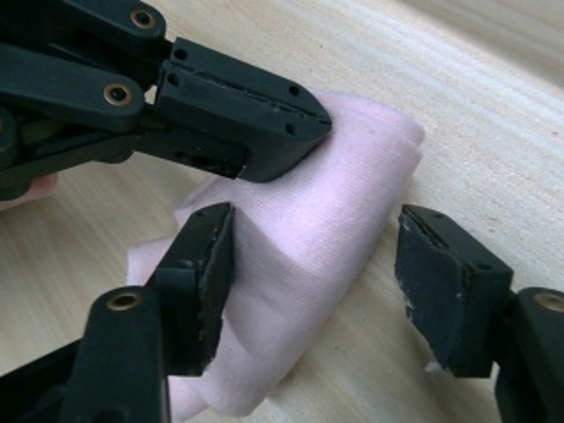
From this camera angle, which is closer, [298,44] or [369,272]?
[369,272]

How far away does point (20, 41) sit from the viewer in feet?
0.272

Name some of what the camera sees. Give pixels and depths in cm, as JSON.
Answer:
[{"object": "folded pink cloth", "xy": [316, 238], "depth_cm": 9.4}]

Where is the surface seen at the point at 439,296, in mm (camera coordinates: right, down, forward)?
(29, 16, 70)

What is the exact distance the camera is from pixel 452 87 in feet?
0.390

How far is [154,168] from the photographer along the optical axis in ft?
0.471

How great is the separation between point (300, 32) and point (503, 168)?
0.275 feet

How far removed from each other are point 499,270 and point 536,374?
16mm

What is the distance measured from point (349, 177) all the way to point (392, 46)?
0.062 metres

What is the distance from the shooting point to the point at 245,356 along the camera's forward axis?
9.2 centimetres

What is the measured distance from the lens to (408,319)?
10.7cm

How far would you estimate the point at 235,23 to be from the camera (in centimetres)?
15.0

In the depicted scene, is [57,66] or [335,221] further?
[335,221]

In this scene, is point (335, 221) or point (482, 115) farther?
point (482, 115)

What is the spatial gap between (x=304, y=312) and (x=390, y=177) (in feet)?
0.130

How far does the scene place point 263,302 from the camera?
9.1 cm

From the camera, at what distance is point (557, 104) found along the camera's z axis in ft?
0.357

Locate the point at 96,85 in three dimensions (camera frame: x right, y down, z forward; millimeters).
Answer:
(-35, -24, 71)
